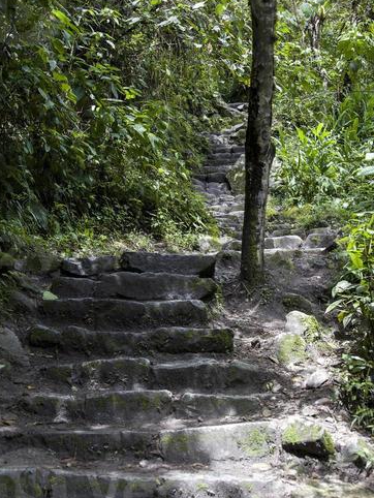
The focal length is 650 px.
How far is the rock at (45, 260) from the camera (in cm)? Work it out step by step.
Endpoints: (25, 260), (61, 260)
True size ≈ 31.0 cm
Apparent size = 61 - 25 = 36 px
Depth = focal length × true size / apparent size = 650 × 31.0 / 36 = 559.7 cm
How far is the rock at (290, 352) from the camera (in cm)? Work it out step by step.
Endpoints: (288, 332), (288, 367)
True size ≈ 25.7 cm
Apparent size = 367 - 332 = 35 px
Depth = focal length × true size / apparent size = 650 × 25.7 / 35 = 477.3 cm
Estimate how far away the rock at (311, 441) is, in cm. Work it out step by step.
Endpoints: (280, 438), (335, 446)
True size ≈ 31.9 cm
Apparent size = √((335 - 280)² + (446 - 438)²) = 56 px
Depth = focal length × true size / apparent size = 650 × 31.9 / 56 = 370.3 cm
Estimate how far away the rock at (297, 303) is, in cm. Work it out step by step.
Endpoints: (281, 300), (311, 305)
True size ≈ 26.1 cm
Apparent size = √((311 - 281)² + (305 - 300)²) = 30 px
Depth = focal length × true size / apparent size = 650 × 26.1 / 30 = 565.5 cm
